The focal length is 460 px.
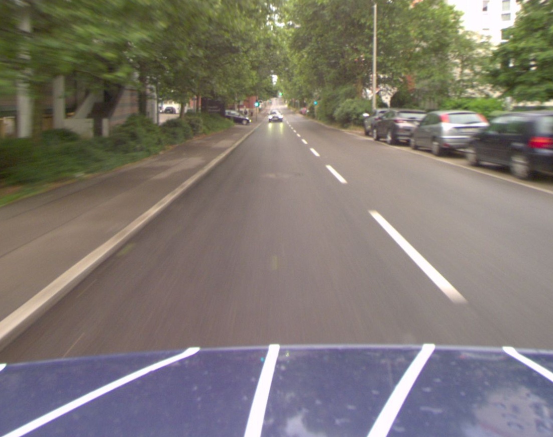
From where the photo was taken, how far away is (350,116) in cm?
3313

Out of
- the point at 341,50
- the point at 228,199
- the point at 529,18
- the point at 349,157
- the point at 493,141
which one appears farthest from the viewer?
the point at 341,50

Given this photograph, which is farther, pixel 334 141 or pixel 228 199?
pixel 334 141

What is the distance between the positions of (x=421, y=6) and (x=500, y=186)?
26.9 m

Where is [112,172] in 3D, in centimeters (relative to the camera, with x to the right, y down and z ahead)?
(-409, -118, 1145)

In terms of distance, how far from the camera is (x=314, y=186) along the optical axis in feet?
33.4

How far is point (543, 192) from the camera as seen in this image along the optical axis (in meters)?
8.91

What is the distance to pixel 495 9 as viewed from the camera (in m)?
40.2

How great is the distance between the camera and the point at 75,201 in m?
8.27

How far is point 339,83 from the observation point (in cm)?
4644

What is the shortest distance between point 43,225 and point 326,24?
33732mm

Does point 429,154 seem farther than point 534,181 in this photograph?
Yes

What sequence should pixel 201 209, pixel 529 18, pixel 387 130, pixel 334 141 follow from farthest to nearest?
pixel 529 18
pixel 334 141
pixel 387 130
pixel 201 209

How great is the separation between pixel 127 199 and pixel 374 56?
2896 centimetres

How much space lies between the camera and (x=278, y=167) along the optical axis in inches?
540

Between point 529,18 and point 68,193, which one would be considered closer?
point 68,193

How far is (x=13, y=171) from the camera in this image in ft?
29.7

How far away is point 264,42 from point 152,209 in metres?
10.2

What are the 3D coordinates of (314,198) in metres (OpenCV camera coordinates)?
(0.74, -0.42, 8.86)

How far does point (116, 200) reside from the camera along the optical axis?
27.6 feet

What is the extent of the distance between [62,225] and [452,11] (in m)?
35.1

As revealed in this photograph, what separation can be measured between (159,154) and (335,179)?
7900mm

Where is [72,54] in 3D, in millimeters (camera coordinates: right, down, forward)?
(-3439, -2726, 7294)
